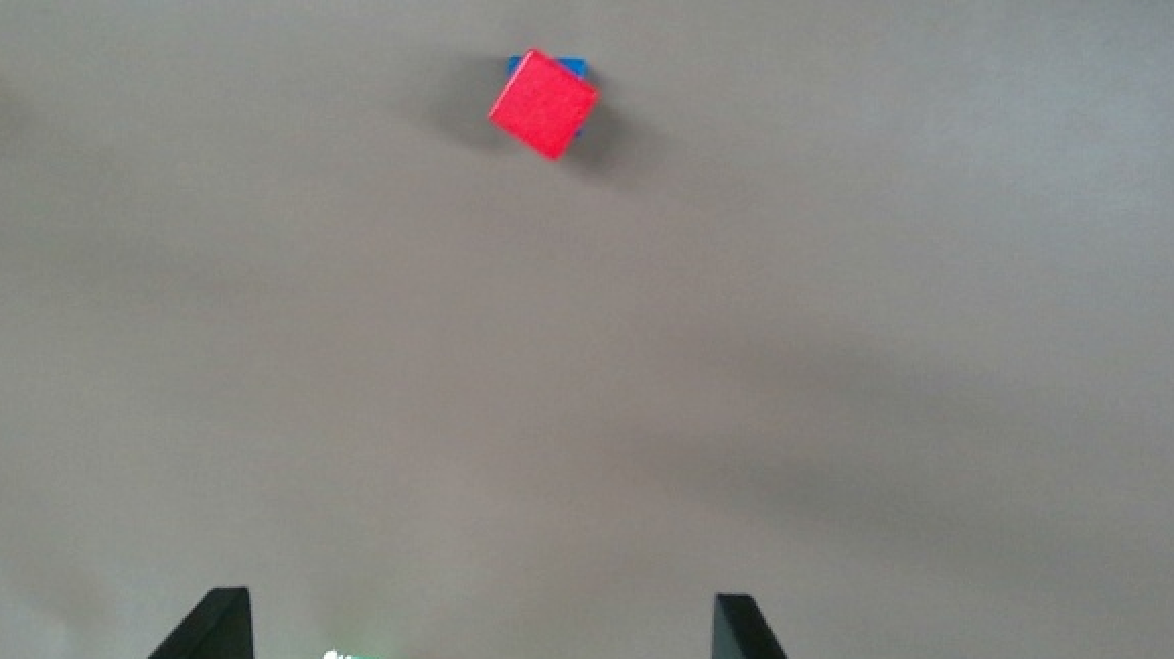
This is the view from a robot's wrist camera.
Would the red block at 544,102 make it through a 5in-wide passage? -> Yes.
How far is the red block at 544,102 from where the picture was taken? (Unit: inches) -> 18.4in.
